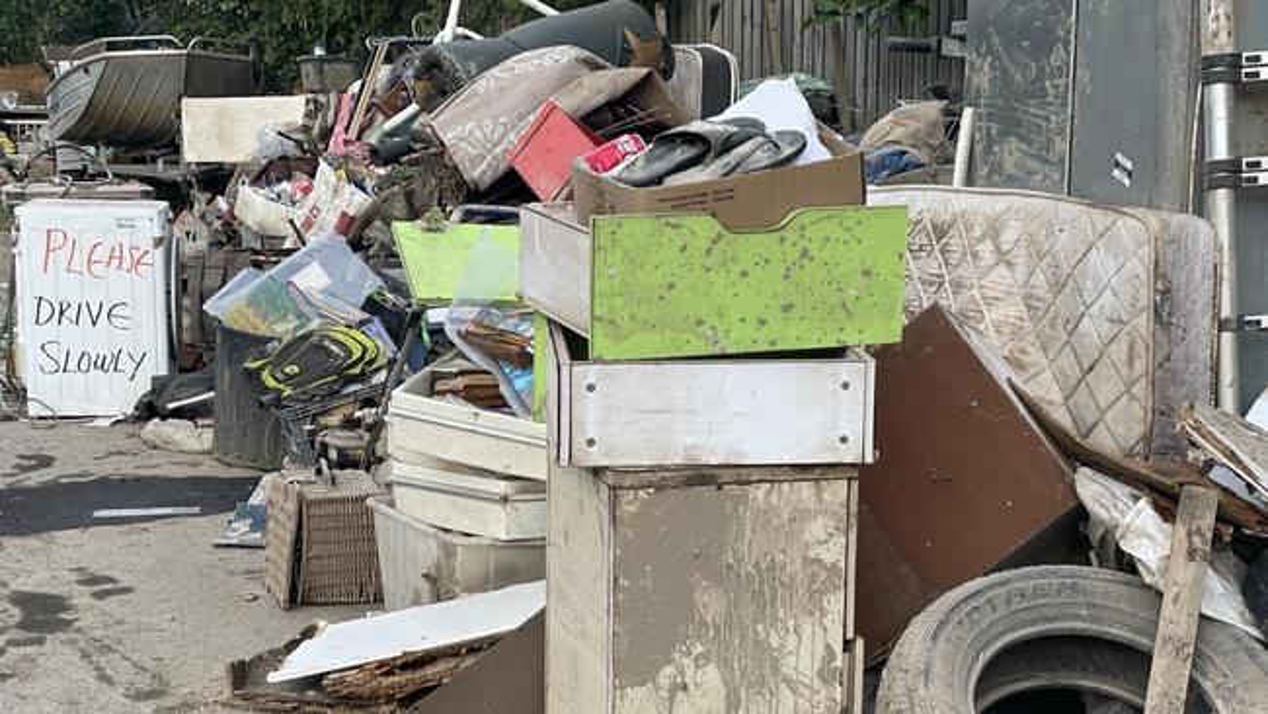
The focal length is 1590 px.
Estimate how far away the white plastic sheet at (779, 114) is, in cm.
420.3
